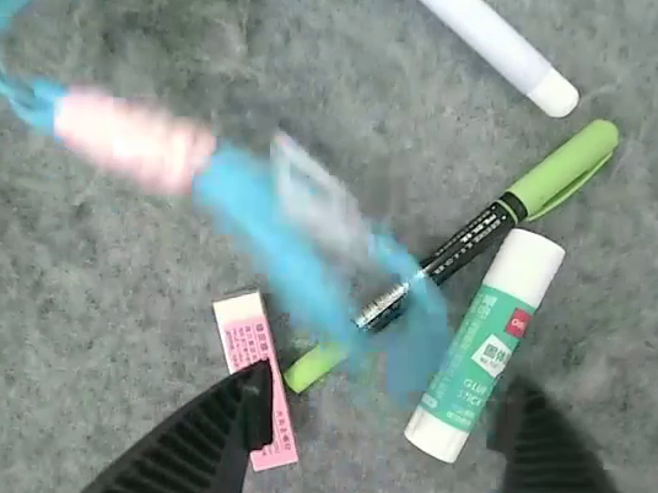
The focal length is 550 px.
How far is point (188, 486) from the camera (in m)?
0.09
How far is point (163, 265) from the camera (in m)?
0.19
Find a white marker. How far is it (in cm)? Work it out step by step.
Pixel: (499, 49)
Endpoints: (487, 63), (517, 30)
Span in pixels = √((517 − 487)² + (63 − 30)²) = 45 px
Real span ≈ 1.4 cm
Distance from the camera = focal length × real span ÷ span in pixels = 550 × 1.4 ÷ 45 = 17.1 cm
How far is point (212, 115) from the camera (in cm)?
18.6
